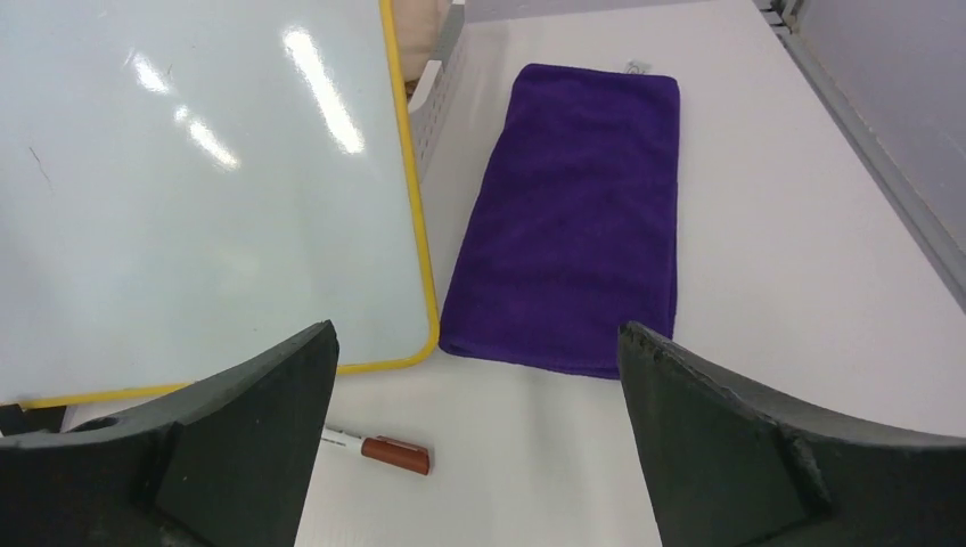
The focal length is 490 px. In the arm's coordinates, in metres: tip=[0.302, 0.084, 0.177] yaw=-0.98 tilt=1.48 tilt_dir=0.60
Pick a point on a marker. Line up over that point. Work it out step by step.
Marker: at (384, 449)
Going straight down, the gripper lands at: (499, 463)
Offset right in the picture ≈ -0.068 m
Offset up in the picture ≈ 0.007 m
Picture right, in the arm's axes = (cos(yaw), sin(yaw)) = (cos(-0.98), sin(-0.98)) = (0.557, -0.830)
Picture up, in the arm's axes = (-sin(yaw), cos(yaw)) = (0.830, 0.557)
Move = offset right · picture right + offset up · picture up = -0.068 · (0.557, -0.830) + 0.007 · (0.830, 0.557) = (-0.032, 0.060) m
Goal = tip + move = (0.302, 0.084) + (-0.032, 0.060) = (0.270, 0.144) m
Distance to move = √((-0.032)² + 0.060²) = 0.068 m
Lined up before moving (within 0.02 m)? 0.068 ≥ 0.02, so no
